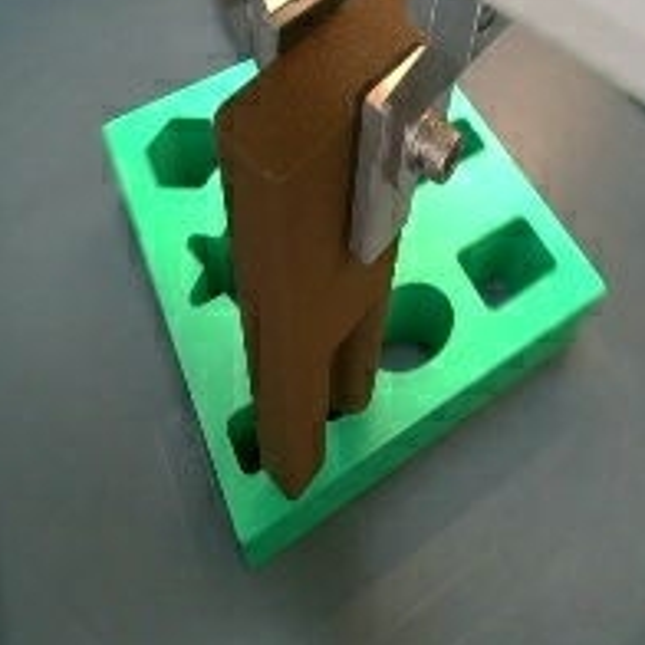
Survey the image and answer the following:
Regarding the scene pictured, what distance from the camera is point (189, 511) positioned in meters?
0.290

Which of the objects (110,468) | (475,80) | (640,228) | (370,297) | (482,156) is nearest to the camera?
(370,297)

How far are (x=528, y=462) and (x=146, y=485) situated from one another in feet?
0.732

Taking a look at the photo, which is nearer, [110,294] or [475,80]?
[110,294]

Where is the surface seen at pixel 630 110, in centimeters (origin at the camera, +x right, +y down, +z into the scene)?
(25.7, -13.3, 43.1)

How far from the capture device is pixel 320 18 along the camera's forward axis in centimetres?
13.1

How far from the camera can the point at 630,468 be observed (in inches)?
12.28

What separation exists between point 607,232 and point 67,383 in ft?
1.248

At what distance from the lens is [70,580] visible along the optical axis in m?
0.274

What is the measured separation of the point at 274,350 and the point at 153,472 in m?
0.174

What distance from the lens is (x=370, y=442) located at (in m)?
0.258

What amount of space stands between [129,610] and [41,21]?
1.308 feet

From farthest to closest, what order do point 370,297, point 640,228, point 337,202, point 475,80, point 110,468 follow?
point 475,80, point 640,228, point 110,468, point 370,297, point 337,202

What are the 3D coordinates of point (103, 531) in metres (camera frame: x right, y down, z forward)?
(-0.122, 0.087, 0.284)

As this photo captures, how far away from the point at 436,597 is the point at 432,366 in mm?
92

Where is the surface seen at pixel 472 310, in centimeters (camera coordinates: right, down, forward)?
(8.3, -0.5, 29.0)

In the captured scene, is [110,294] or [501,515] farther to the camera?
[110,294]

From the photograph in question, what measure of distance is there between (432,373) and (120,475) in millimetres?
182

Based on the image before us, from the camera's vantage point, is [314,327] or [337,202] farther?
[314,327]

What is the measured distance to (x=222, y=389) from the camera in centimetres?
26.6

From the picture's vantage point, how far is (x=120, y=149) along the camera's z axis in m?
0.328

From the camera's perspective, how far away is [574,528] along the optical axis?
0.297 m

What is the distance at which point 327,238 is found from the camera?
0.139m
